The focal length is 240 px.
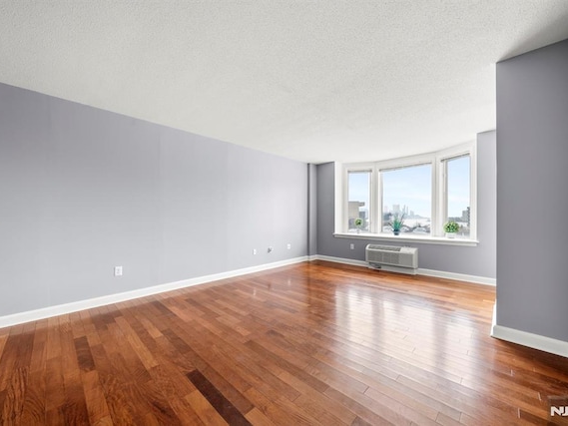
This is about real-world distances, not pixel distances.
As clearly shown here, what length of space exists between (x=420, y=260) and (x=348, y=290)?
6.44 ft

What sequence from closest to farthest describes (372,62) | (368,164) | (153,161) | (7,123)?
(372,62) → (7,123) → (153,161) → (368,164)

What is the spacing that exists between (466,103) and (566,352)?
2591 millimetres

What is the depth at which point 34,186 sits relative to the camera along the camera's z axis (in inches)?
109

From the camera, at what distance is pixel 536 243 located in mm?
1907

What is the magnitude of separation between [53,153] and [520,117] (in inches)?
188

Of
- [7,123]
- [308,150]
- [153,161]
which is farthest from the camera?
[308,150]

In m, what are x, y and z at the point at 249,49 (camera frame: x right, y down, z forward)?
(-0.28, -1.34, 1.98)

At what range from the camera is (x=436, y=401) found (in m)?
1.42

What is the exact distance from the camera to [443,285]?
3784 millimetres

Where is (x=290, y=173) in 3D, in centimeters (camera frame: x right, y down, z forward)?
(18, -96, 580)

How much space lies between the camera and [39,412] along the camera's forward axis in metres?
1.44

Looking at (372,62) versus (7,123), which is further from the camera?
(7,123)

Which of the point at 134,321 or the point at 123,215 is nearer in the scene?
the point at 134,321

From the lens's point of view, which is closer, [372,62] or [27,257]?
[372,62]

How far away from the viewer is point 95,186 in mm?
3148

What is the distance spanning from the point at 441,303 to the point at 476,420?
6.54 feet

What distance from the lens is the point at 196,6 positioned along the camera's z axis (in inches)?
62.8

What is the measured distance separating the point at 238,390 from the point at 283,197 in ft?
14.2

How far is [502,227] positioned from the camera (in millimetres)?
2070

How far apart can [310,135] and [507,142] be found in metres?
2.60

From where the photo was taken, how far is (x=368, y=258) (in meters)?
5.10

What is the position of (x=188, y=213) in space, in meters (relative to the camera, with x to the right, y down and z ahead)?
(-1.55, 0.02, 3.98)
